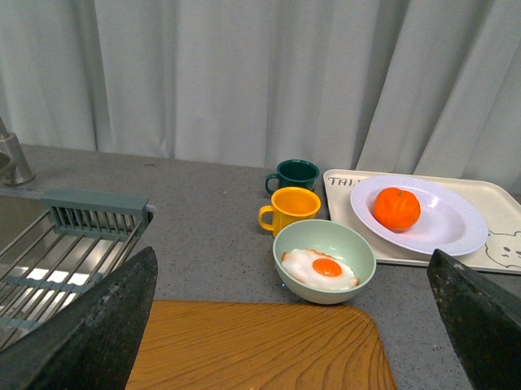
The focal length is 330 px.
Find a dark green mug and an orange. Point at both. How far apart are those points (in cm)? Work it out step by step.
Dark green mug: pixel (304, 170), depth ~ 60.3 cm
Orange: pixel (396, 210), depth ~ 52.4 cm
Offset across the image ~ 15.6 cm
Depth offset = 60.3 - 52.4 = 7.9 cm
Total distance = sqrt(offset across the image**2 + depth offset**2) = sqrt(15.6**2 + 7.9**2) = 17.5 cm
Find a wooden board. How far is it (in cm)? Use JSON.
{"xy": [198, 344], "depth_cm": 35.1}
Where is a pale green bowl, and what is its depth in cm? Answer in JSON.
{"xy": [330, 237], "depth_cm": 47.9}
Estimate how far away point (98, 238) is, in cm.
59.9
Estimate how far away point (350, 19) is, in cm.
53.8
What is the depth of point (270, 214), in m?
0.555
